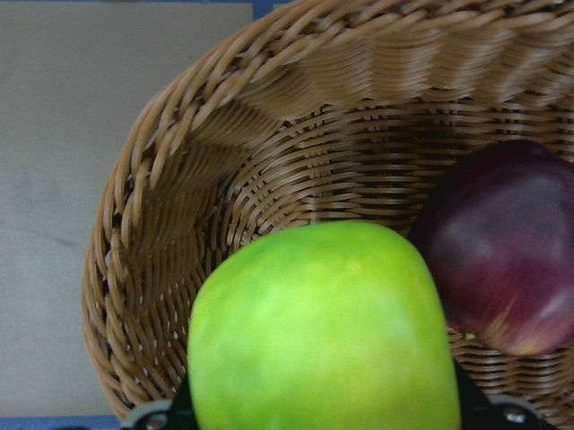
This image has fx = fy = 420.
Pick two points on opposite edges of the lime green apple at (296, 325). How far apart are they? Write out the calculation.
True size ≈ 7.9 cm
Endpoints: (190, 325), (445, 325)
Size in pixels = 445 − 190 = 255 px
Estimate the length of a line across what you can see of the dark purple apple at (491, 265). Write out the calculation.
True size ≈ 8.3 cm
Endpoints: (491, 146), (491, 347)
Size in pixels = 347 − 146 = 201 px
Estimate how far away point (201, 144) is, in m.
0.161
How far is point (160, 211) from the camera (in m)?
0.165
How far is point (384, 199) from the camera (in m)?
0.212
